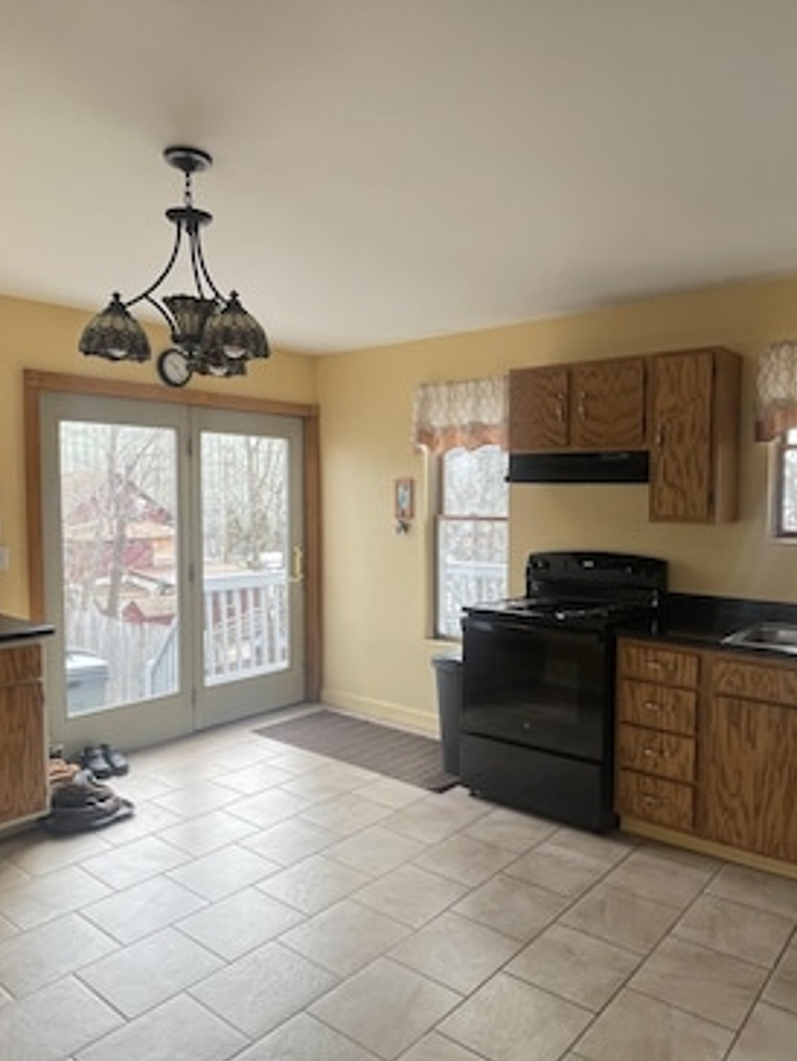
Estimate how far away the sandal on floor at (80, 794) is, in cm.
334.4
